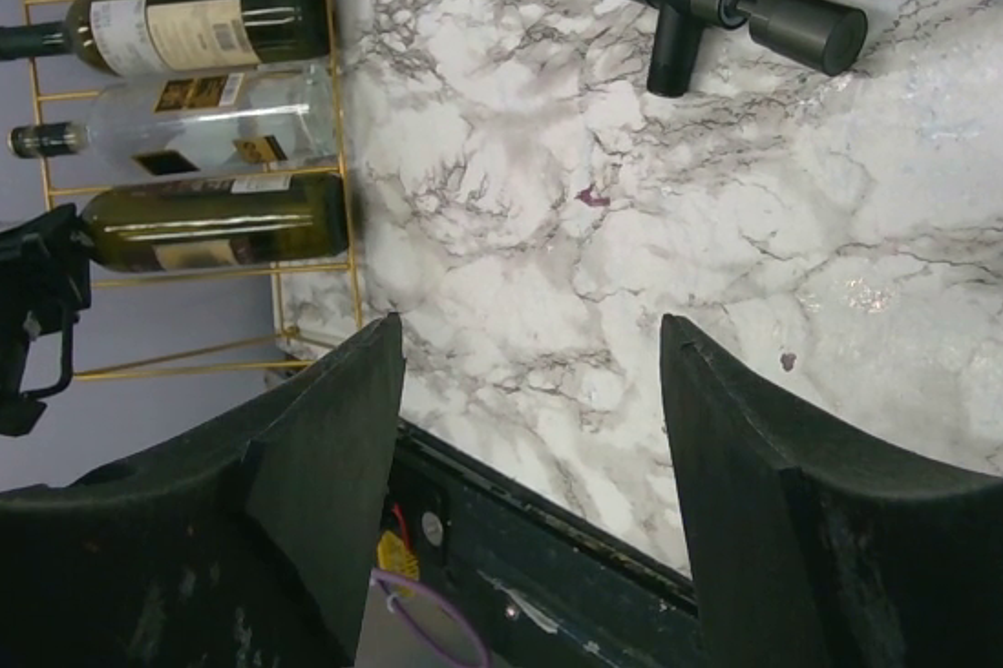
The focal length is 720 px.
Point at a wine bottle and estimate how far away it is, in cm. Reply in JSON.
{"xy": [232, 121], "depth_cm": 58.3}
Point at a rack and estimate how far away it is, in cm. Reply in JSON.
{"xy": [156, 367], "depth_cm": 78.2}
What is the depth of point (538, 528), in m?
0.498
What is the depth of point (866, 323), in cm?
30.7
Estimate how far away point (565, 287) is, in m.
0.448
